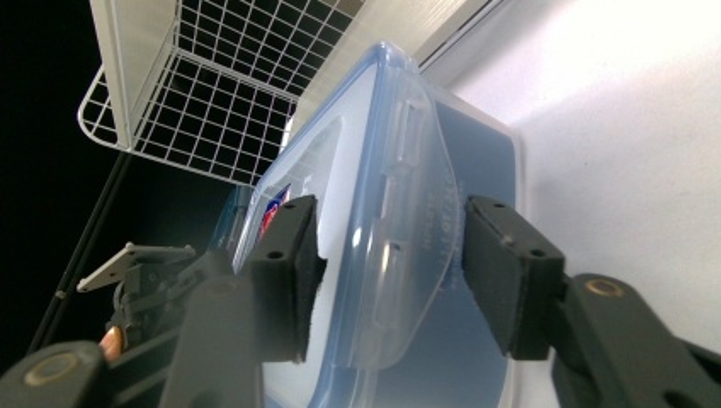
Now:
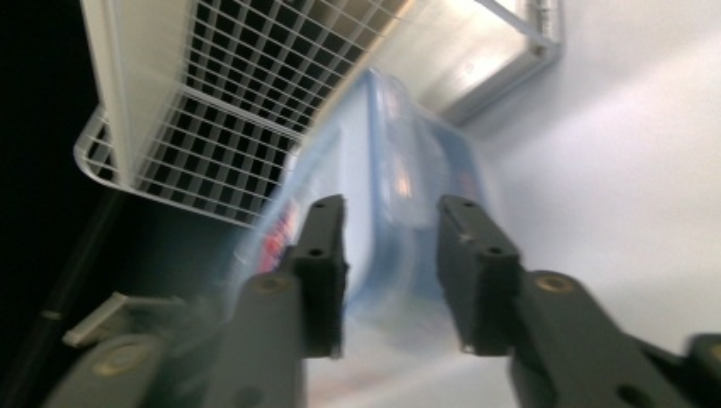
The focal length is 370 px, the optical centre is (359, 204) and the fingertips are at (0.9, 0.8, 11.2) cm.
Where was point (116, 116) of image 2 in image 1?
[114, 79]
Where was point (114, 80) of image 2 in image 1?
[112, 45]
